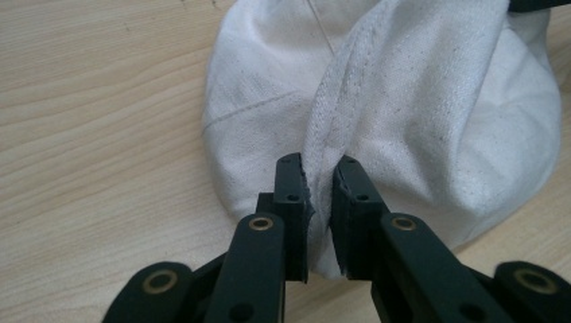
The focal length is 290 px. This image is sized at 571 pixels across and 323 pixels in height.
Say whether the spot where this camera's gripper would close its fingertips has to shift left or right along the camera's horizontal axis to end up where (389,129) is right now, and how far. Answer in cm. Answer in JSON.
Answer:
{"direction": "right", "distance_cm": 3.1}

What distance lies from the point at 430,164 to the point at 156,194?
0.126 metres

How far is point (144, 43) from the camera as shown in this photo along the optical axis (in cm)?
19.2

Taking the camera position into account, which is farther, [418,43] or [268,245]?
[418,43]

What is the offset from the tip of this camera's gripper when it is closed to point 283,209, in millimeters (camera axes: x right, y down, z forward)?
(-10, 11, -34)

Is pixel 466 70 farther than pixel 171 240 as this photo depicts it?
No

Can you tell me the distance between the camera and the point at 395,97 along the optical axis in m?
0.116

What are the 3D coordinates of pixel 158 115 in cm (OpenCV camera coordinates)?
(-7.3, -2.7, 16.8)

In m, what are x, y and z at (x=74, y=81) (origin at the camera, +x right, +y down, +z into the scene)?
(-0.128, -0.049, 0.175)

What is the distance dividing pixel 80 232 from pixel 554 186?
0.249 m

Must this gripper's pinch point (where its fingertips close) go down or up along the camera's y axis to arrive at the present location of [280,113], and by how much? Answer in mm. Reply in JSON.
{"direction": "up", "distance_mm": 26}

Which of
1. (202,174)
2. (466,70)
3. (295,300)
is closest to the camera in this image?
(466,70)

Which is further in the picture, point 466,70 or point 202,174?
point 202,174

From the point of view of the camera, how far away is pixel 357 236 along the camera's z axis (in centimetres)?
7.9

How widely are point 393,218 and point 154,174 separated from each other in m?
0.124

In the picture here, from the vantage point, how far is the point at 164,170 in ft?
0.504

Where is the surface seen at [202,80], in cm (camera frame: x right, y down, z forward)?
(-5.1, -5.1, 18.0)

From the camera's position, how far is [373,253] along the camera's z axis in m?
0.077

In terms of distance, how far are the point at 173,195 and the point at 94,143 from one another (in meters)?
0.055

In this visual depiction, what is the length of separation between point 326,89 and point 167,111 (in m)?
0.104

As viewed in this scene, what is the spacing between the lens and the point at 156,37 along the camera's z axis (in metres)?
0.194

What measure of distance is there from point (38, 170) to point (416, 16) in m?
0.195

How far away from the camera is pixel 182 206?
14.6cm

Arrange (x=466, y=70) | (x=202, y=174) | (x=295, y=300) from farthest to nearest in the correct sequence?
1. (x=202, y=174)
2. (x=295, y=300)
3. (x=466, y=70)

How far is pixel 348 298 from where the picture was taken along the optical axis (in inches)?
5.20

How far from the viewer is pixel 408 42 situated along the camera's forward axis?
116 millimetres

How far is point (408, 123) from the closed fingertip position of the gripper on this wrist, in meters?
0.041
